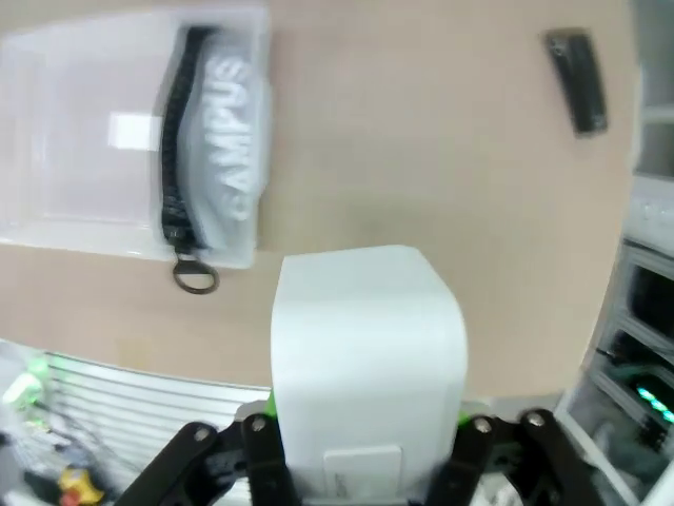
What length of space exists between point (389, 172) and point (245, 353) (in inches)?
9.88

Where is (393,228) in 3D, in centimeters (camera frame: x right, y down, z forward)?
(5.6, -3.3, 38.0)

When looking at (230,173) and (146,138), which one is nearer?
(230,173)

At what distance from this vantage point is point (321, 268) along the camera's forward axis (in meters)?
0.128

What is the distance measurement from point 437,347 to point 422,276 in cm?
2.6

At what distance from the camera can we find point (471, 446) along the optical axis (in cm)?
10.3

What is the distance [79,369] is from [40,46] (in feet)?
1.774

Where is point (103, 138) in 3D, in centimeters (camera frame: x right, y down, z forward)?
(-24.9, -13.0, 33.7)

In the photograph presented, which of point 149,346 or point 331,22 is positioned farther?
point 149,346

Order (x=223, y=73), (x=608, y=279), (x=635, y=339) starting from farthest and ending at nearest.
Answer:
(x=635, y=339)
(x=608, y=279)
(x=223, y=73)

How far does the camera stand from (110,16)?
0.297 m

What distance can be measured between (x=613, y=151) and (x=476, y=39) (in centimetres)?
22.1

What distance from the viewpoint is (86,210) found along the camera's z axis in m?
0.356

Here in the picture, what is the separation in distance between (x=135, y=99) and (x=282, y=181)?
0.182 metres

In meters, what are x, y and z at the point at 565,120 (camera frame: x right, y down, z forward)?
(0.257, -0.158, 0.357)

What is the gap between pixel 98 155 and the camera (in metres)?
0.341

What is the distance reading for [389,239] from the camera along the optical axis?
384 millimetres

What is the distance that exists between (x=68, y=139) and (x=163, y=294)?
0.209 m

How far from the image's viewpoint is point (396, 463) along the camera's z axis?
0.331ft

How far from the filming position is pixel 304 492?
102mm

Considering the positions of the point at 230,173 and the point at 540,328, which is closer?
the point at 230,173

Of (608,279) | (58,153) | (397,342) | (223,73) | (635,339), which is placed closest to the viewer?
(397,342)

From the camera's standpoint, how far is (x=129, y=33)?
0.306m
